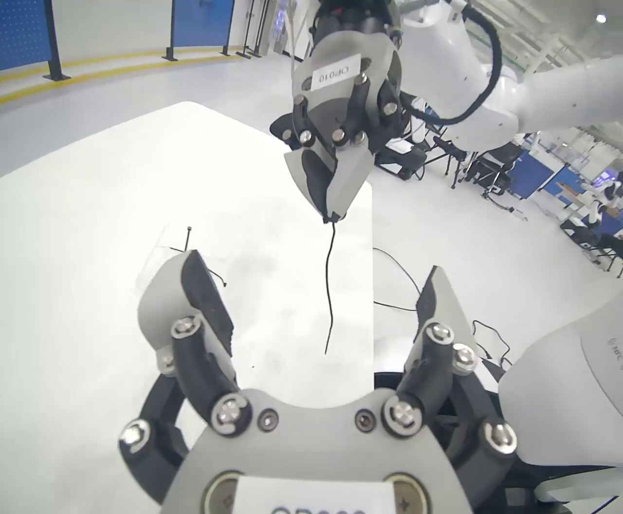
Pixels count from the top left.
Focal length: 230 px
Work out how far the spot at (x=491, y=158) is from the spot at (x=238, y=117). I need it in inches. 127 inches
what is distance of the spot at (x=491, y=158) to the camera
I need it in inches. 119 inches
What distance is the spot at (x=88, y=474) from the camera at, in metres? 0.16 metres
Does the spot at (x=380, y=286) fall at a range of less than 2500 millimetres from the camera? yes
